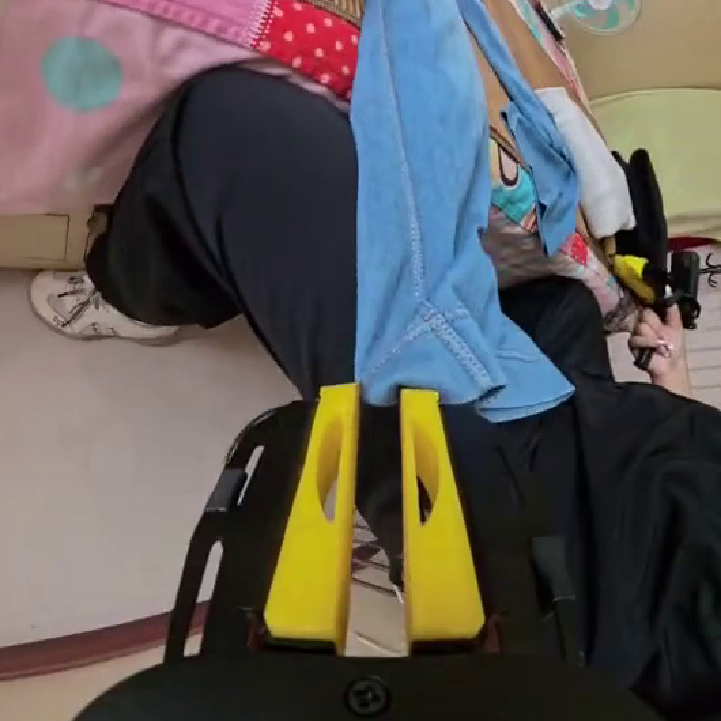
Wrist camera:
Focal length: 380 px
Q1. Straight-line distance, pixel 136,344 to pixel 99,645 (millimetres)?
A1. 723 millimetres

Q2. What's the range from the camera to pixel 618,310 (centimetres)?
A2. 121 centimetres

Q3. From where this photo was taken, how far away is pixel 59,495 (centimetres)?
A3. 68 centimetres

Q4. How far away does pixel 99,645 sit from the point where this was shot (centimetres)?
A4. 61 centimetres

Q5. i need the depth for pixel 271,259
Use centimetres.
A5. 30 centimetres

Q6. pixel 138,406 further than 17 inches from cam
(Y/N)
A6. Y

